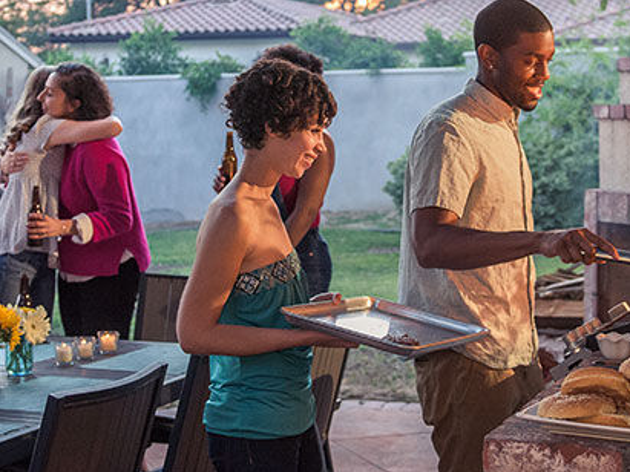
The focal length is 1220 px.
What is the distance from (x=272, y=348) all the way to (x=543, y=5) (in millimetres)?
22225

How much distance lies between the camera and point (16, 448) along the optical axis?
9.29 feet

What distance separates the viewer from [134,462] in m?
2.93

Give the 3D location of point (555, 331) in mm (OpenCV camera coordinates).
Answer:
(1205, 480, 6104)

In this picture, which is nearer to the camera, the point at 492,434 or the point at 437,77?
the point at 492,434

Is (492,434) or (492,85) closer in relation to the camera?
(492,434)

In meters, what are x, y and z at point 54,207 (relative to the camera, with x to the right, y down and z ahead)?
(-1.02, -0.11, 4.75)

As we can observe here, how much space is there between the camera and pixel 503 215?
2.77 meters

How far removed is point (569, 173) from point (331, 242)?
9.92 ft

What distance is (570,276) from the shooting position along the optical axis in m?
7.37

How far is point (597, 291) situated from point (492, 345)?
3.48 metres

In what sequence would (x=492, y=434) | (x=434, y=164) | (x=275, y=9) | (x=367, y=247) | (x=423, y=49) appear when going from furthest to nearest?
(x=275, y=9) > (x=423, y=49) > (x=367, y=247) > (x=434, y=164) > (x=492, y=434)

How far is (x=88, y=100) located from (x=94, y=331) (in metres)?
0.91

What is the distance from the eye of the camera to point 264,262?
239 centimetres

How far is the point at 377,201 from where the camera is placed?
659 inches

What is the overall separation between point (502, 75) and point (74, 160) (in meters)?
2.38

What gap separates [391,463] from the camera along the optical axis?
5037 millimetres

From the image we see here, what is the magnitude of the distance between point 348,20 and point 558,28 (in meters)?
4.22

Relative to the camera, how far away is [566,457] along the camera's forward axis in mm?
1922

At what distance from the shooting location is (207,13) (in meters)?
23.8

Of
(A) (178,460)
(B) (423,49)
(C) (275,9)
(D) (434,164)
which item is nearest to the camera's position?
(D) (434,164)

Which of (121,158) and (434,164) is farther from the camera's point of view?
(121,158)

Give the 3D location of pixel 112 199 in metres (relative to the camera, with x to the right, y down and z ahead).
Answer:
(-0.78, -0.14, 4.70)
